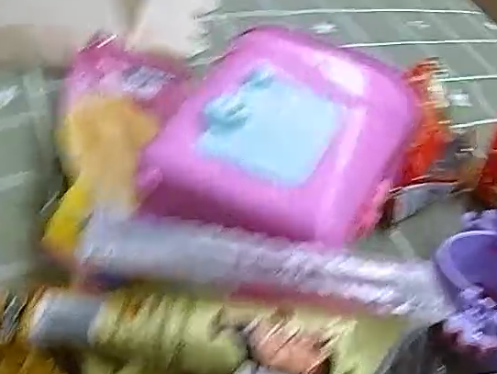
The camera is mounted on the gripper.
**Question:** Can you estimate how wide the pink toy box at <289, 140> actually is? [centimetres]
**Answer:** 8.0 centimetres

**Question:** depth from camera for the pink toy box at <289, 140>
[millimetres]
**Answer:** 173 millimetres

